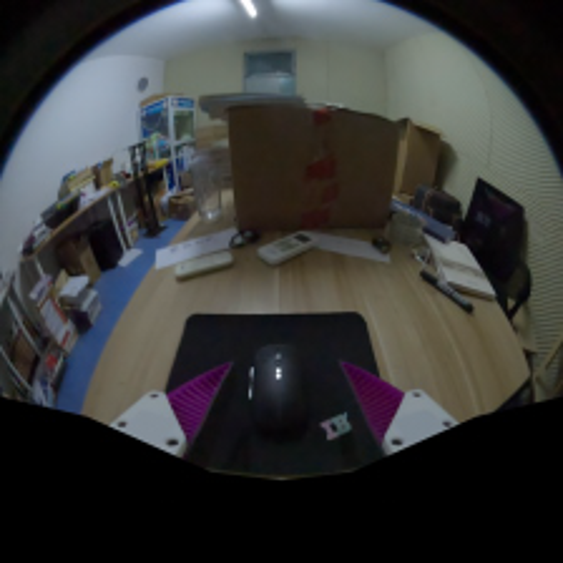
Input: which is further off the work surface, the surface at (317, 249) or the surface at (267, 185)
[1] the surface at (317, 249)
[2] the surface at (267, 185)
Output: [2]
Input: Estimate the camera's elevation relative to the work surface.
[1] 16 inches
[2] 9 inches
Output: [2]
